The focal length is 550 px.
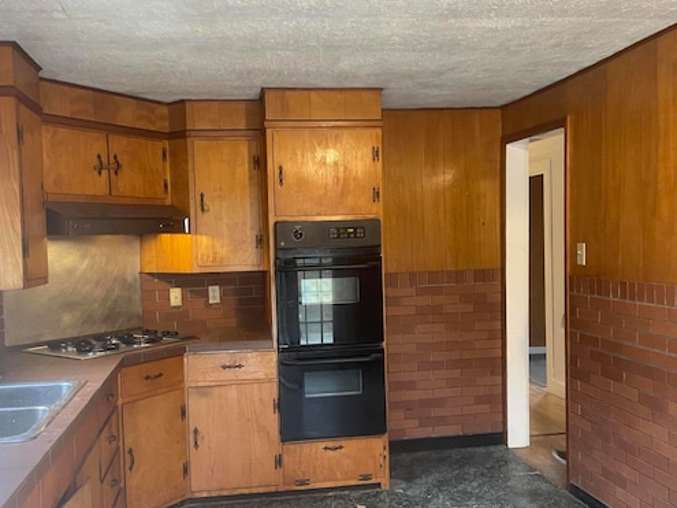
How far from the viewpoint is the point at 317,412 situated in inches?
120

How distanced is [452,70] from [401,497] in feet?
7.52

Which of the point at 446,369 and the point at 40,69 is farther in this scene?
the point at 446,369

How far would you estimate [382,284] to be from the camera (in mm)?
3133

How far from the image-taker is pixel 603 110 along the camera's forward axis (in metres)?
2.87

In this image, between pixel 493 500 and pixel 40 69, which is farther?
pixel 493 500

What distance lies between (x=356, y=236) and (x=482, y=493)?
160 cm

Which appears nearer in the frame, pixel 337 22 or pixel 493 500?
pixel 337 22

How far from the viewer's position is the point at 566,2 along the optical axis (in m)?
2.07

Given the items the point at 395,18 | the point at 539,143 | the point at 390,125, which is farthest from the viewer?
the point at 539,143

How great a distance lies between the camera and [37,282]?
2402mm

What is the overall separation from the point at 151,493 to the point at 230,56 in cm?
216

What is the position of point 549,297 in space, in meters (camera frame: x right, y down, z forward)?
(1.84, 0.39, 4.98)

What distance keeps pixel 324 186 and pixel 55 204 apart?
1385 mm

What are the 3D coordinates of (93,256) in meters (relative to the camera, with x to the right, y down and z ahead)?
(-1.44, 0.02, 3.17)

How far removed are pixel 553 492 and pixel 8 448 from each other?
2.80 metres

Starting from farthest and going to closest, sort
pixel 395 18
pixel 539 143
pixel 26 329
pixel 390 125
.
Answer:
pixel 539 143 > pixel 390 125 > pixel 26 329 > pixel 395 18

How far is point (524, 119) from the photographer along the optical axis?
11.6 ft

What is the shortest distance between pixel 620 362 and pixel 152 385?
229 cm

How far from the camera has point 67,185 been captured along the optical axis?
2747mm

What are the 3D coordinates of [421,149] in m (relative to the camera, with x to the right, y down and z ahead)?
(0.54, -0.68, 3.71)

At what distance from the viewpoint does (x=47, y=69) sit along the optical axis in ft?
8.26

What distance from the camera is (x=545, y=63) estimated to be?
2.84m
